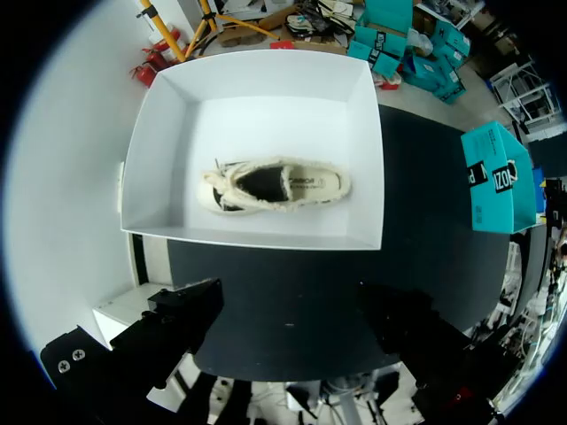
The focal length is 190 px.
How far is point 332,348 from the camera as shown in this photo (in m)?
0.35

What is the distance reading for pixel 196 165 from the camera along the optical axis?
0.34m

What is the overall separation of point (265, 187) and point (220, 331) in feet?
1.09

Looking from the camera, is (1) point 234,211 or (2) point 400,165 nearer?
(1) point 234,211

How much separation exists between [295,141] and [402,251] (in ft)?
1.05

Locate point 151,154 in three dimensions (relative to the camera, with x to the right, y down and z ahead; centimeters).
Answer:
(-25.4, -11.8, 26.4)

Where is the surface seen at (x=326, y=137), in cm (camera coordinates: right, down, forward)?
(7.3, -15.7, 33.9)

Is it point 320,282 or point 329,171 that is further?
point 320,282

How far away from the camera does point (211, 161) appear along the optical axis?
1.115 feet

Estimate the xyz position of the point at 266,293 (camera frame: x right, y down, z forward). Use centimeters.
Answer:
(-4.5, 14.8, 34.6)

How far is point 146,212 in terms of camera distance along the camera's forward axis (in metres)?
0.27

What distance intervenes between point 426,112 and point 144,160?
1771 mm

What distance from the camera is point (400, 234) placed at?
347 millimetres

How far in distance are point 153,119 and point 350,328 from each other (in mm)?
587

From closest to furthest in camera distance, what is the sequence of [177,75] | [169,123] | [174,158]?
1. [177,75]
2. [169,123]
3. [174,158]

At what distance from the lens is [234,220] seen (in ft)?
1.12

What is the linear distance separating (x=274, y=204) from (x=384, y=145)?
0.28 meters

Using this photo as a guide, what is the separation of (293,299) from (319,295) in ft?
0.17

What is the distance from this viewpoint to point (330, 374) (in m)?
0.35

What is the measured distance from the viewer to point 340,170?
309mm

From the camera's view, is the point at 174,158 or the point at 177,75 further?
the point at 174,158

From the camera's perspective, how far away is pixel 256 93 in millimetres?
327

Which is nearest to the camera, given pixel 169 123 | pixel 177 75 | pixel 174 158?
pixel 177 75
